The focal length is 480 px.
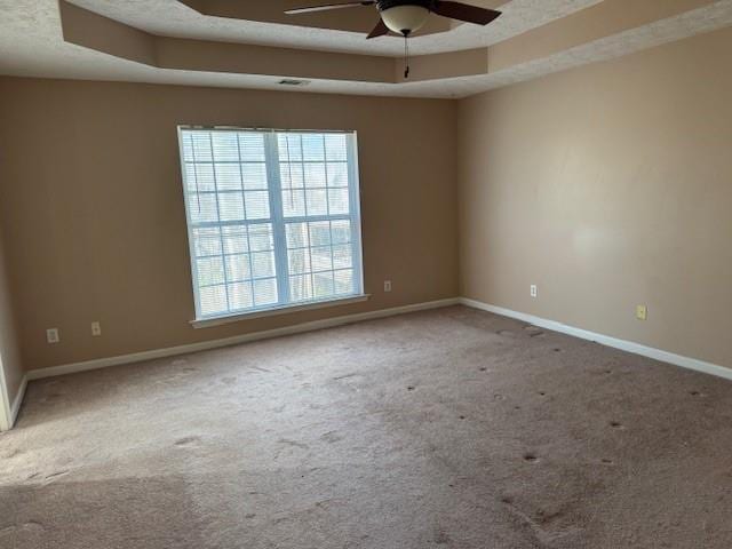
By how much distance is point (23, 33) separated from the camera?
8.91 feet

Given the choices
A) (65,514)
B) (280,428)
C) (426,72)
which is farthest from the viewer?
(426,72)

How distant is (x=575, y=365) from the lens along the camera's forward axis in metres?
3.77

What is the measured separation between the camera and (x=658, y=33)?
10.8ft

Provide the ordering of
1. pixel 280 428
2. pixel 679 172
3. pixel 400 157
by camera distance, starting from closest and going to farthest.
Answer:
pixel 280 428 < pixel 679 172 < pixel 400 157

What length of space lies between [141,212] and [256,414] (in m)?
2.15

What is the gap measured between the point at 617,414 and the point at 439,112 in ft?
12.3

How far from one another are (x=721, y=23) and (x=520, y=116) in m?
1.83

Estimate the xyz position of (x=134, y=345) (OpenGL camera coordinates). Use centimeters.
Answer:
(-204, -63, -425)

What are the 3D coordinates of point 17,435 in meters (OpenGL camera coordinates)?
(-2.17, -1.00, -3.01)

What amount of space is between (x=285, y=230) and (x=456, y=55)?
7.44 ft

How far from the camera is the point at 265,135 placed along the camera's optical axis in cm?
461

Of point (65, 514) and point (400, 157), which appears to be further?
point (400, 157)

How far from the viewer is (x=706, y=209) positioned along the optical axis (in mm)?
3447

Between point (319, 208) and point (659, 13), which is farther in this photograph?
point (319, 208)

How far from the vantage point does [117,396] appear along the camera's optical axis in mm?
3541

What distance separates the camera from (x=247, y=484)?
2.40m

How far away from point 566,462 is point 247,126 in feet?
12.2

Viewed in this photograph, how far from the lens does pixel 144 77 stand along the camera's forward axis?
382 cm

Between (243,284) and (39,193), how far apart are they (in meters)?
1.79

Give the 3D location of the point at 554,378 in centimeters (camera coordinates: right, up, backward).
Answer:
(138, -76, -354)

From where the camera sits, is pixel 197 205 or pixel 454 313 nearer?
pixel 197 205

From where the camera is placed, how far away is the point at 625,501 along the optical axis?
215cm
